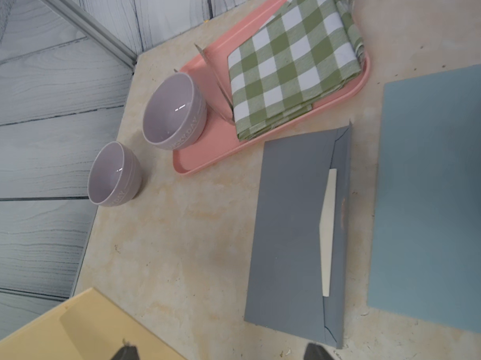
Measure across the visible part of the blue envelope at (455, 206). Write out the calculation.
Physical span ~ 21.7 cm
Edges: (452, 70), (458, 327)
Span in the image = sqrt((458 - 452)**2 + (327 - 70)**2) = 257 px
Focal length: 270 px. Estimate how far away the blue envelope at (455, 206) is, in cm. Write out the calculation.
Distance = focal length * physical span / span in the image = 270 * 21.7 / 257 = 22.8 cm
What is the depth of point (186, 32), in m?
0.555
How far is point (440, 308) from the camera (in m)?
0.217
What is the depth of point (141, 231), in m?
0.472
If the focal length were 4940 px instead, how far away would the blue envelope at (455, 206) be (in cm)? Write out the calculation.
Distance = focal length * physical span / span in the image = 4940 * 21.7 / 257 = 417.1 cm
